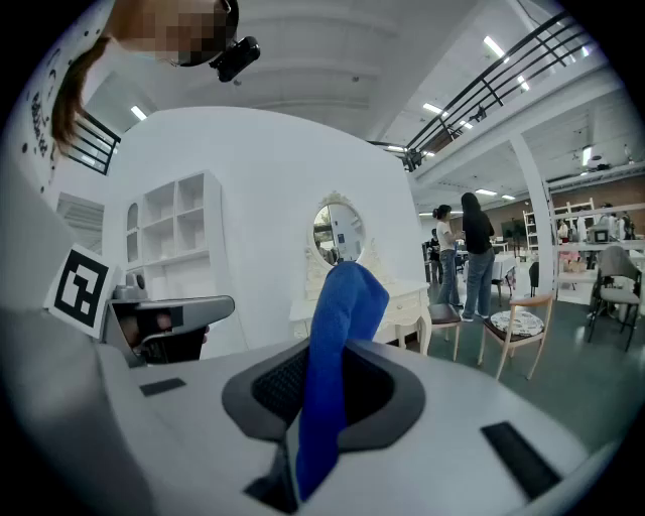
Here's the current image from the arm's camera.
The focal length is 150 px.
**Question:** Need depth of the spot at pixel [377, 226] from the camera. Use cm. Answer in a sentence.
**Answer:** Relative to the camera, the spot at pixel [377, 226] sits at a depth of 132.5 centimetres.

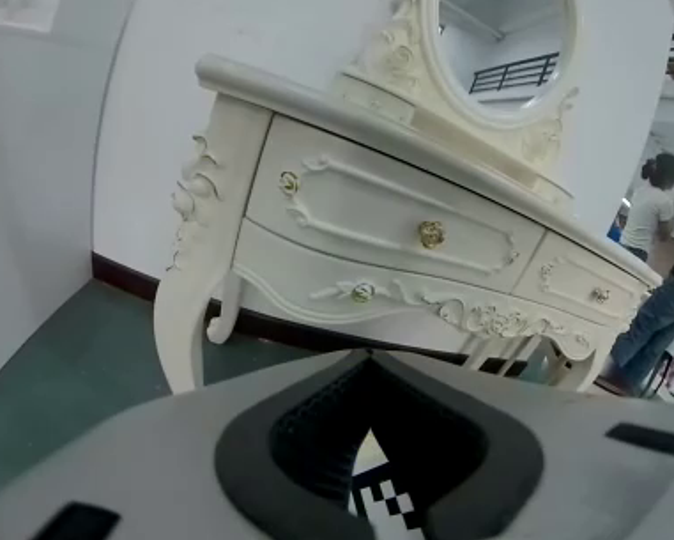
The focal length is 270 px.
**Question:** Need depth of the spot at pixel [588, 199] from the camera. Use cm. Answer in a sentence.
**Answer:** Relative to the camera, the spot at pixel [588, 199] sits at a depth of 70.2 centimetres.

